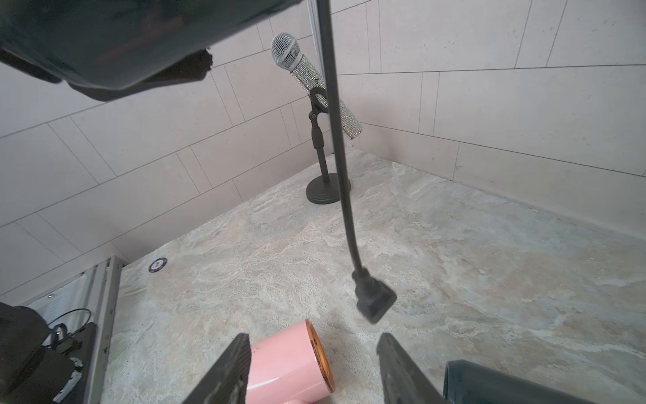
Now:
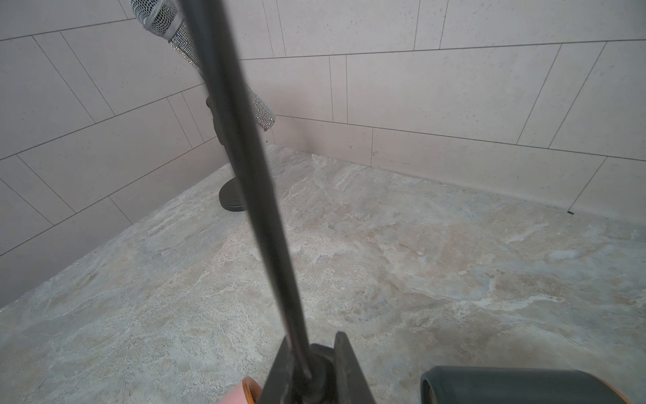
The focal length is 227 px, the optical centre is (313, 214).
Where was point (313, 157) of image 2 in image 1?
[393, 164]
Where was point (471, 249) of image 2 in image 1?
[546, 281]
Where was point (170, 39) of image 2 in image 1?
[291, 71]
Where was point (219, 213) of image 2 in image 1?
[304, 204]
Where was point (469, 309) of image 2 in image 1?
[522, 334]
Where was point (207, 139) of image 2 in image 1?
[303, 141]
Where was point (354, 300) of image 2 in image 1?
[404, 295]
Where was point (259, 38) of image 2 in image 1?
[358, 57]
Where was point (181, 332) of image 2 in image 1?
[268, 283]
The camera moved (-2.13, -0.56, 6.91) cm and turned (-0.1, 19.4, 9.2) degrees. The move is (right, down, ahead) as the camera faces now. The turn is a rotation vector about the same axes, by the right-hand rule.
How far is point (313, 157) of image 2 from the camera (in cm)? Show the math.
Match in image 1: (393, 164)
Lens distortion: small
Without the rotation = (393, 164) rotated by (0.1, -19.4, -9.2) degrees = (305, 161)
Parallax in x = 305 − 313 = -8 px, too small to triangulate
Estimated depth ≈ 58.0 cm
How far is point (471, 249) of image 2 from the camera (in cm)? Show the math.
Match in image 1: (546, 281)
Lens distortion: small
Without the rotation = (546, 281) rotated by (0.1, -19.4, -9.2) degrees = (431, 241)
Parallax in x = 431 − 471 = -40 px
Pixels from centre = 431 − 313 = 118 px
Depth = (focal length × move right − pixels from centre × move ahead) ÷ parallax = (227 × (-2.13) − 118 × 6.91) ÷ (-40) = (-483.51 − 815.38) ÷ (-40) = -1298.89 ÷ (-40) = 32.5 cm
